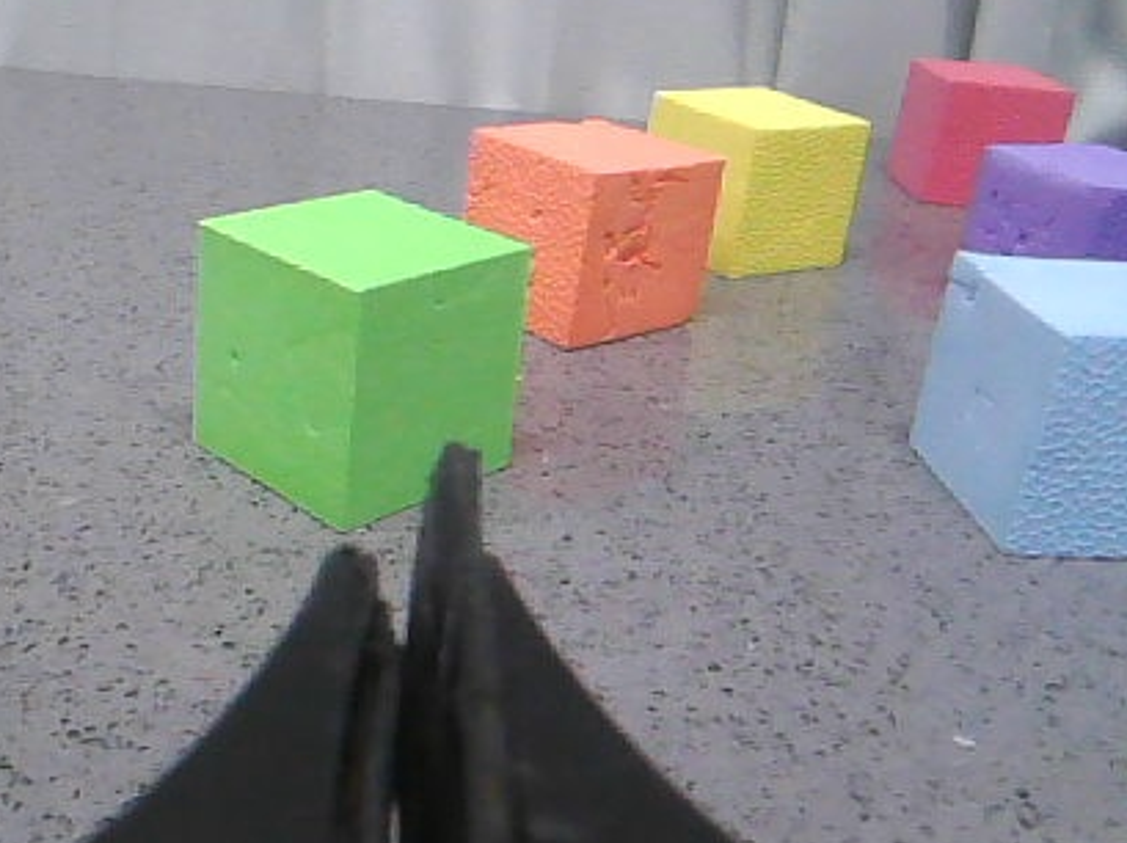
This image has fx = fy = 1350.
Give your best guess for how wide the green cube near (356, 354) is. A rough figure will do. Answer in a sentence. The real-world width of the green cube near (356, 354) is close to 8 centimeters.
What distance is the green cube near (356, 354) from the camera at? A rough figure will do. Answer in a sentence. The distance between the lens and the green cube near (356, 354) is 30 centimeters.
